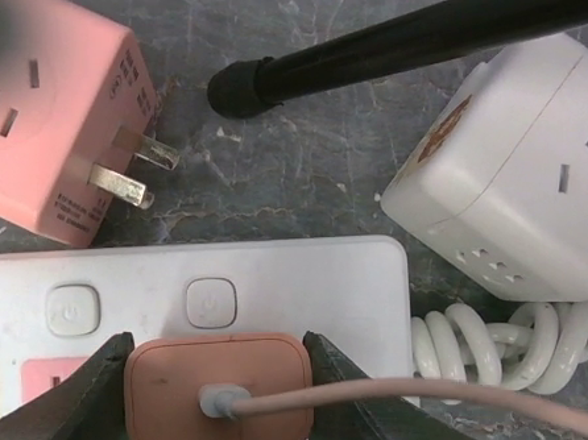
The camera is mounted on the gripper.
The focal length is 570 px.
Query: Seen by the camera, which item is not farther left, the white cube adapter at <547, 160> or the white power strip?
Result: the white cube adapter
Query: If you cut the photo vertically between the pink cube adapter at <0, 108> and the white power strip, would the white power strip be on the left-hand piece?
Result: no
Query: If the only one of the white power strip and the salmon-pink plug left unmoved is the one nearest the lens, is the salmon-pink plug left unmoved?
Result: yes
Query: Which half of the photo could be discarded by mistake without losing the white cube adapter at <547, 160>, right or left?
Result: left
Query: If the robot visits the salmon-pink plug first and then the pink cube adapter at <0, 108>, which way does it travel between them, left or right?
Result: left
